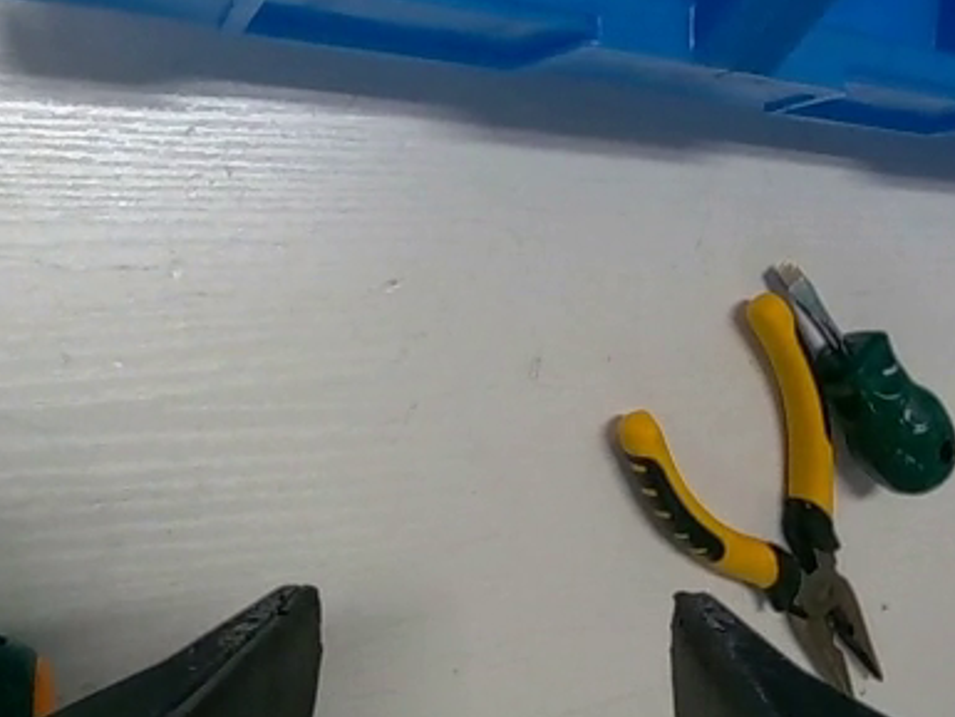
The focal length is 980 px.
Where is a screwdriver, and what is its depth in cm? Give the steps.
Position in the image: (901, 437)
Edges: (782, 267), (938, 485)
Apparent size = sqrt((938 - 782)^2 + (485 - 267)^2) = 268 px
Real size ≈ 9.4 cm
Distance = focal length * real size / apparent size = 980 * 9.4 / 268 = 34.4 cm
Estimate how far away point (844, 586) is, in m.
0.348
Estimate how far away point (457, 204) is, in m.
0.258
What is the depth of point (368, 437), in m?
0.257
